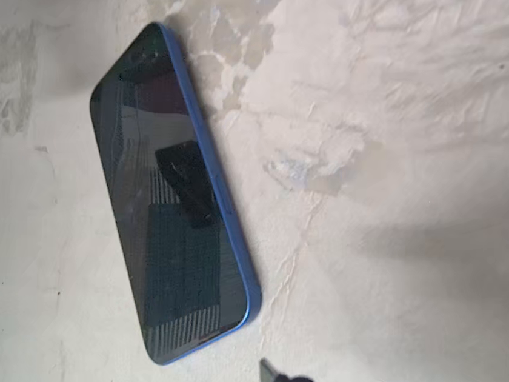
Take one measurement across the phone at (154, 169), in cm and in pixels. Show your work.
Real size ≈ 15.4 cm
Endpoints: (119, 58), (210, 341)
Size in pixels = √((210 - 119)² + (341 - 58)²) = 297 px
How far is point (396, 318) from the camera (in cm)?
13.9
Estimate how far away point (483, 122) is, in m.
0.129
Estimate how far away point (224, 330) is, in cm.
17.3
